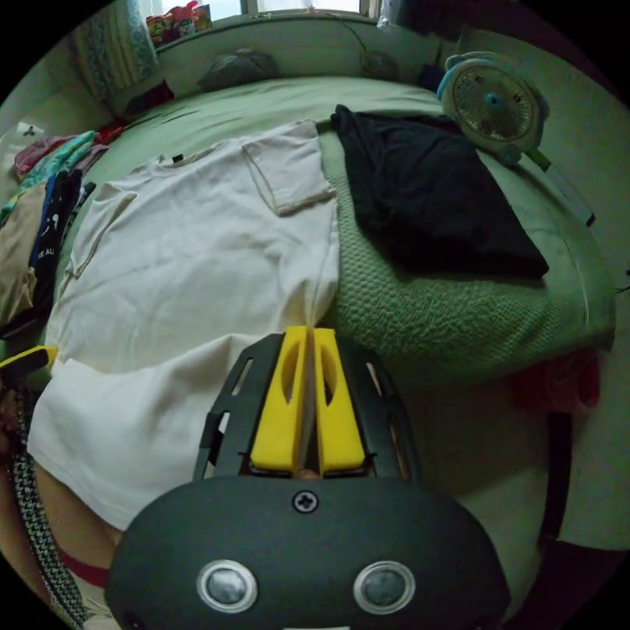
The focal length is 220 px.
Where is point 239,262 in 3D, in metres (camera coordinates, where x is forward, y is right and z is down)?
(0.211, -0.076, -0.054)

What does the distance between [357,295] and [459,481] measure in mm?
786

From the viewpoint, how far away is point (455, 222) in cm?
20.8

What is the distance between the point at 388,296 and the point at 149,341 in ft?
0.801

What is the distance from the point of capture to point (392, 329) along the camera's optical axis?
0.194m

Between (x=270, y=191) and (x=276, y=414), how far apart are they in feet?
0.898

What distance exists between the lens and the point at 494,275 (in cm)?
20.8

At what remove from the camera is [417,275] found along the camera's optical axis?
20.1 cm

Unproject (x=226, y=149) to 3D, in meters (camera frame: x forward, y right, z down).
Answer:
(0.305, -0.152, -0.292)

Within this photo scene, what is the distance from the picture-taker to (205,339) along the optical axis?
18.5cm

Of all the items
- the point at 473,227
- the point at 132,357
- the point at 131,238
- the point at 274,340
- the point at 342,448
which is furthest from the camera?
the point at 131,238

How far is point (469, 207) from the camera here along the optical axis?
229 mm

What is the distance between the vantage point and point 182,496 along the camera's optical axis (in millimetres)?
38

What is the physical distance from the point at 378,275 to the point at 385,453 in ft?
0.558

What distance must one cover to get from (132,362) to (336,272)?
231 mm

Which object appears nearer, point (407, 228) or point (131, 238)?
point (407, 228)

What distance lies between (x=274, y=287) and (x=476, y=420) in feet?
2.674

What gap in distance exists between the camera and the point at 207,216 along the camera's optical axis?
0.815ft

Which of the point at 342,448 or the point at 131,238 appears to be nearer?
the point at 342,448

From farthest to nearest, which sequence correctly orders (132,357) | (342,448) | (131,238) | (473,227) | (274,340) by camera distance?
(131,238) > (473,227) > (132,357) > (274,340) > (342,448)

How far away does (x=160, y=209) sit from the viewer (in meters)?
0.263

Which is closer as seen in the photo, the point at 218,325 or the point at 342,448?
the point at 342,448

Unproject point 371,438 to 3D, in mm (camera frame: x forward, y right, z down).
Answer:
(61, 18, 39)
